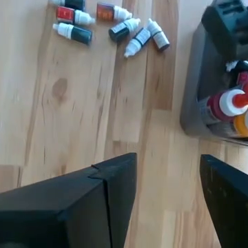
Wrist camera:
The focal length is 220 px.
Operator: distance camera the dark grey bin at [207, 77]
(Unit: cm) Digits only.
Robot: 32.5
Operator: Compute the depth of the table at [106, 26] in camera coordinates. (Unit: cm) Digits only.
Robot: 31.8
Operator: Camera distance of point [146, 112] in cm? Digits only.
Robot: 30.9
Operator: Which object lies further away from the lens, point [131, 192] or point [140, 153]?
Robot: point [140, 153]
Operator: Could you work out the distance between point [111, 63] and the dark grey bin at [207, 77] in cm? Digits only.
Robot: 14.4
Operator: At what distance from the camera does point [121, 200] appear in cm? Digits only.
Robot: 7.5
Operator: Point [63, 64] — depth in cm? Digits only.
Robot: 30.2
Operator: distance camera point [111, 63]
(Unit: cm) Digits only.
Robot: 31.2
